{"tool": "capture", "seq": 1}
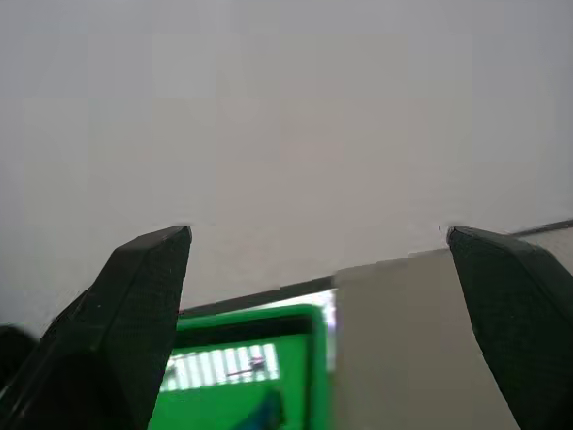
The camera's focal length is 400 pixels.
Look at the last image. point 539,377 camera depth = 3 inches
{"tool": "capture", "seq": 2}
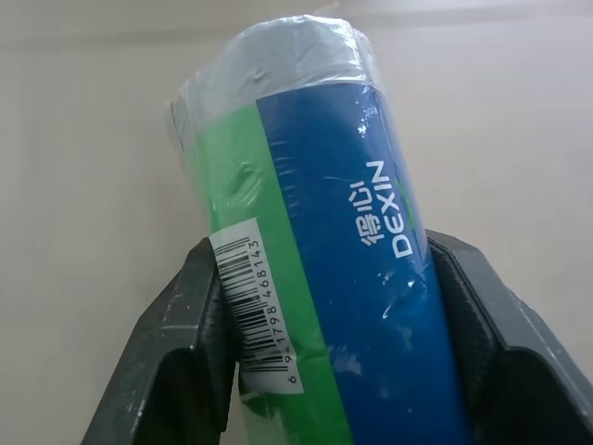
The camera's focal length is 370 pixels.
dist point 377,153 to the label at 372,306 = 1 inch
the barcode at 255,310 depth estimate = 3 inches
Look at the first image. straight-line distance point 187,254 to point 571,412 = 3 inches
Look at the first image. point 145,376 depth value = 3 inches
